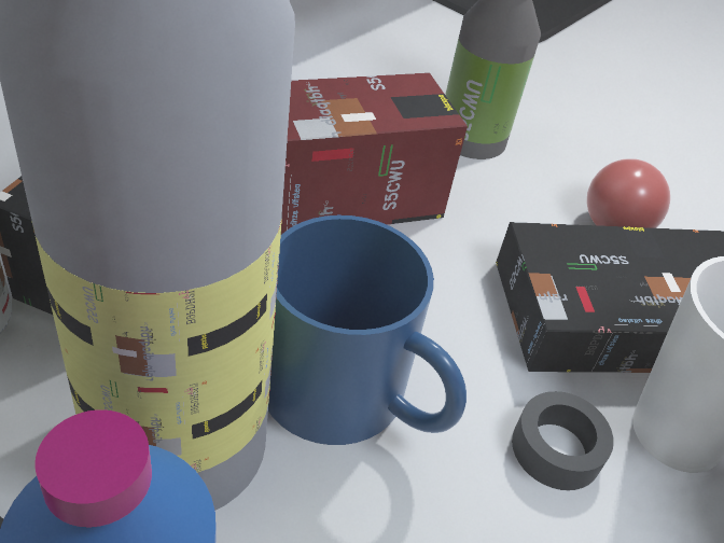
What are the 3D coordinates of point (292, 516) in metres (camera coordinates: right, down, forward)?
(-0.033, 0.118, 0.369)

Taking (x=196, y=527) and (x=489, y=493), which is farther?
(x=489, y=493)

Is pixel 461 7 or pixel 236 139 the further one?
pixel 461 7

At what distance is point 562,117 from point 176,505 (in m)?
0.527

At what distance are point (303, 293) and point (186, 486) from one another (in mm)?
186

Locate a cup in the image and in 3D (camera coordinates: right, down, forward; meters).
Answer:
(721, 376), at (0.168, 0.049, 0.355)

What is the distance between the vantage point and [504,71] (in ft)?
1.799

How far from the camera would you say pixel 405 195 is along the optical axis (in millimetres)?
516

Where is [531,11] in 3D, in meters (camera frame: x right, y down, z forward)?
(0.119, -0.183, 0.536)

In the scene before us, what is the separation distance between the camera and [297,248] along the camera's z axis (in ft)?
1.293

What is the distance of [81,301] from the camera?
26.2cm

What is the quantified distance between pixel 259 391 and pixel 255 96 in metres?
0.152

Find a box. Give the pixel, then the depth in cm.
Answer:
(370, 149), 47.8 cm

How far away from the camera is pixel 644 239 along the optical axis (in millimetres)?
496

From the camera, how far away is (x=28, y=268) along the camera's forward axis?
417mm

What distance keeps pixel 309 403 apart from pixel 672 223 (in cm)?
34.2

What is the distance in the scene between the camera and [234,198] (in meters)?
0.240

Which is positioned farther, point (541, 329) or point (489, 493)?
point (541, 329)

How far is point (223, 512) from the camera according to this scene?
0.367 m
